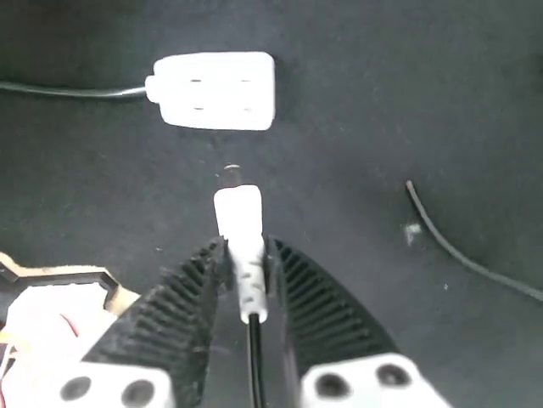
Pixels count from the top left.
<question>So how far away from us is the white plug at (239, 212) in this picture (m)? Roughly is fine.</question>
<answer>I'd estimate 0.13 metres.</answer>
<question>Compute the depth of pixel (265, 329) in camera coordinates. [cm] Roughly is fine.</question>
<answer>25 centimetres or so.</answer>
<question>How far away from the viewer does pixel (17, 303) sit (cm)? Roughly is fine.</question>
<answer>Approximately 24 centimetres.</answer>
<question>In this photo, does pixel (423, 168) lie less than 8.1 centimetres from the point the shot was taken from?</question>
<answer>no</answer>
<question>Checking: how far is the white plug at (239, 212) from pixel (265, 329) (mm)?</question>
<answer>I get 144 millimetres.</answer>
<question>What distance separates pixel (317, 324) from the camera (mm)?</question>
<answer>About 93 millimetres.</answer>
